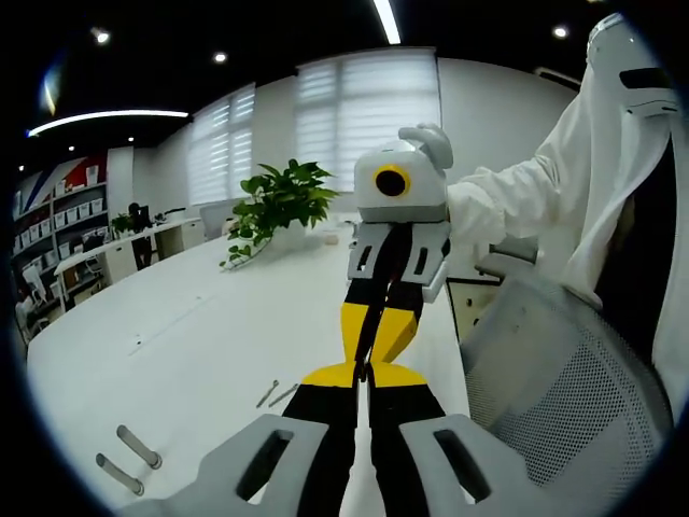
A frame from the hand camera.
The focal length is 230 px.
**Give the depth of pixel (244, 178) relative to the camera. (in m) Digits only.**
2.638

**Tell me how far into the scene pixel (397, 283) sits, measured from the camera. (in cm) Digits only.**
15.9

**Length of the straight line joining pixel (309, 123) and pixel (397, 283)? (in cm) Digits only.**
269.3

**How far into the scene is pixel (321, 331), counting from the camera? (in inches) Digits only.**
15.5

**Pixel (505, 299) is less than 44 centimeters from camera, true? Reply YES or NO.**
YES

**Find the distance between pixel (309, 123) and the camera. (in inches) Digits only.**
87.6

